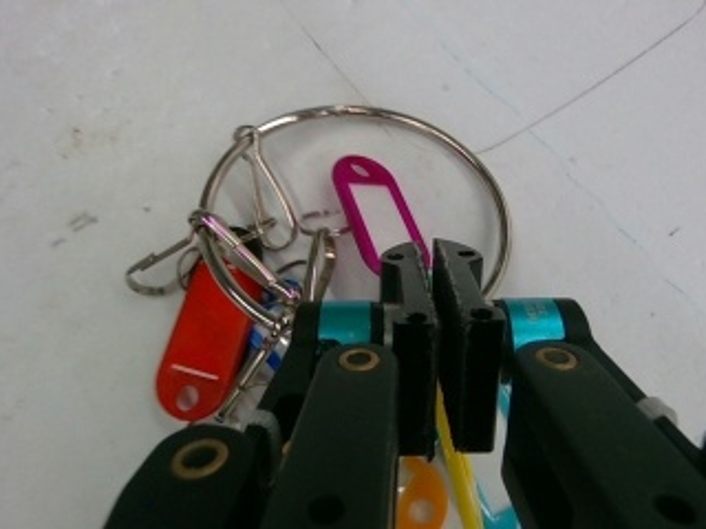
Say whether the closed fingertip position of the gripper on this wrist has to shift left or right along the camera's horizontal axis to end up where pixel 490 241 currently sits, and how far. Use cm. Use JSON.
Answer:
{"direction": "right", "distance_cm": 2.8}

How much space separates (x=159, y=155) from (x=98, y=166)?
0.069ft

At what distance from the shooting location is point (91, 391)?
140 mm

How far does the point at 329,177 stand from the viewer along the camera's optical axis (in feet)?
0.513

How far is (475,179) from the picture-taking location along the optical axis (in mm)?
152

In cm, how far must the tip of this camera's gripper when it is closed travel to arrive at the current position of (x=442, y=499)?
4.4

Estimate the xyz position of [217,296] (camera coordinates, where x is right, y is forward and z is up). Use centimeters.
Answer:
(-3.9, 14.2, -0.9)

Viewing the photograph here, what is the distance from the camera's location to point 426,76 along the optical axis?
0.166 meters

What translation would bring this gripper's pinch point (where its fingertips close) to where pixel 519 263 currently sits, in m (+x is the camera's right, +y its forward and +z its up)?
(0.036, 0.030, 0.007)

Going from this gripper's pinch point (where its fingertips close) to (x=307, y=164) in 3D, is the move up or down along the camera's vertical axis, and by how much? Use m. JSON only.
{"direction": "up", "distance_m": 0.039}

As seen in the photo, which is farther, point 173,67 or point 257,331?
point 173,67

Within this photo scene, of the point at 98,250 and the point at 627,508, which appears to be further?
the point at 98,250

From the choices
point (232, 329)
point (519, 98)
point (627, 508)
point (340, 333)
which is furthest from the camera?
point (519, 98)

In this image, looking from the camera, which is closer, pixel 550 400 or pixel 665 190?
pixel 550 400

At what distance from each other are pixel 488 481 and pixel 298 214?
9.3 centimetres

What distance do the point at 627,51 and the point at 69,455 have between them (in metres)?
0.218

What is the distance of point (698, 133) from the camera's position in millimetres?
151

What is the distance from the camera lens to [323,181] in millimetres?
156

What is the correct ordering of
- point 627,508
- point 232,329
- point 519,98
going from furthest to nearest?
1. point 519,98
2. point 232,329
3. point 627,508

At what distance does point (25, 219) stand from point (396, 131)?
0.124m

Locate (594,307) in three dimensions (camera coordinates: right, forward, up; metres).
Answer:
(0.071, 0.136, -0.013)

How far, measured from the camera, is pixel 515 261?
0.143m

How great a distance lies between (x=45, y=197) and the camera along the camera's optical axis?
16.2cm

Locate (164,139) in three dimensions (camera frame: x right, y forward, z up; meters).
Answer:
(-0.064, 0.166, 0.042)

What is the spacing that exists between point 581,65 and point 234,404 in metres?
0.159

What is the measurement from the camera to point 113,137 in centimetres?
16.8

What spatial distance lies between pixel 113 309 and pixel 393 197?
9.1cm
